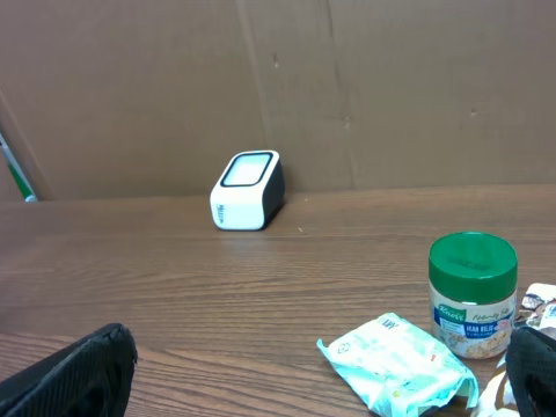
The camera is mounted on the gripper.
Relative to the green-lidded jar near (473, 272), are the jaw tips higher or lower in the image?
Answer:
lower
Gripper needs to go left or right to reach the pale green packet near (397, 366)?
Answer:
right
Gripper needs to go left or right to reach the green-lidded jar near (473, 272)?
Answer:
right
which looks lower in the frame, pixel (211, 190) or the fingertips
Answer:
the fingertips
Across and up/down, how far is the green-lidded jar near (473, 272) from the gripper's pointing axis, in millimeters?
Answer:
104 right; 86 down
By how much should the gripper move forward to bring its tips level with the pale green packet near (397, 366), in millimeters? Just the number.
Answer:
133
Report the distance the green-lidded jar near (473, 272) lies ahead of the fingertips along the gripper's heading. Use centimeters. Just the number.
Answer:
15.8
